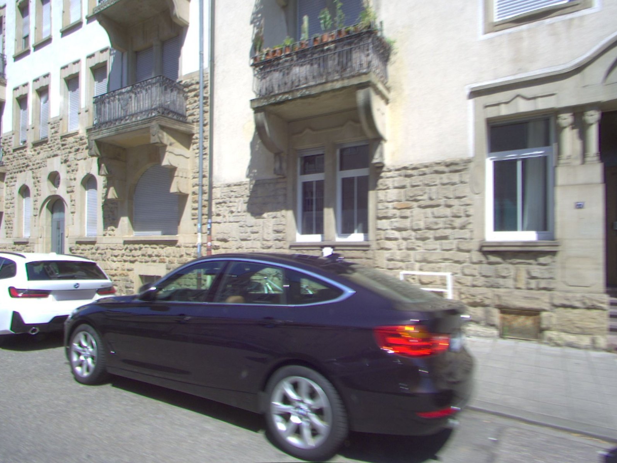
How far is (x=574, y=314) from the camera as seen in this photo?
19.2 ft

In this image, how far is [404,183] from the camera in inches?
285

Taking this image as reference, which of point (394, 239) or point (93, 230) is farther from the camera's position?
point (93, 230)

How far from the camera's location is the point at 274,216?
872 centimetres

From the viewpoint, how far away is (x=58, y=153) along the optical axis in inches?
533

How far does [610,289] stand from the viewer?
22.4 feet

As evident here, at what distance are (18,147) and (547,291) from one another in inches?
720

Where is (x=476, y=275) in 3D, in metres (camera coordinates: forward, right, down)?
(6.58, 2.89, 0.73)

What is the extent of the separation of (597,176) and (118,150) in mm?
11540

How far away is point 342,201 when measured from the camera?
8.22 meters

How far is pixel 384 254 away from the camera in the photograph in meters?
7.39

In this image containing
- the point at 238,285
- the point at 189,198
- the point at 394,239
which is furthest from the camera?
the point at 189,198

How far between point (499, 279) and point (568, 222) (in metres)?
1.30

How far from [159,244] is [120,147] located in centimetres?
320

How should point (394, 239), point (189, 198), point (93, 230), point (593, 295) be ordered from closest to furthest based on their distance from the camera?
point (593, 295) < point (394, 239) < point (189, 198) < point (93, 230)

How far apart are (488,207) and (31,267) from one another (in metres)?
7.55

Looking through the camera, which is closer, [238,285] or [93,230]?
[238,285]

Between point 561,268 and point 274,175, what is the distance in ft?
19.0

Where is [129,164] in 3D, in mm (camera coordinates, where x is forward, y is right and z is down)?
(11461, -5465, -1962)

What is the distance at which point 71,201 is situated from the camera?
513 inches

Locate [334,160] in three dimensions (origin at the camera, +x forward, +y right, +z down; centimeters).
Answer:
(816, 56, -146)

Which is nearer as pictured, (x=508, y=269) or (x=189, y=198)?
(x=508, y=269)

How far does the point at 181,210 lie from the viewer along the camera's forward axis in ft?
33.7
